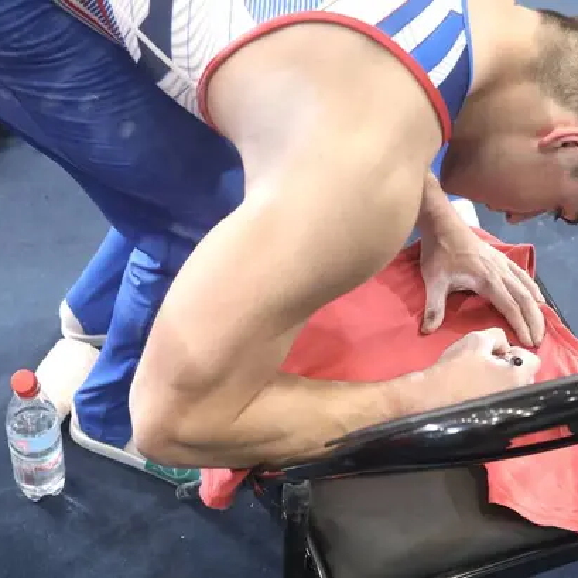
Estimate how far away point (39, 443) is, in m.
1.49
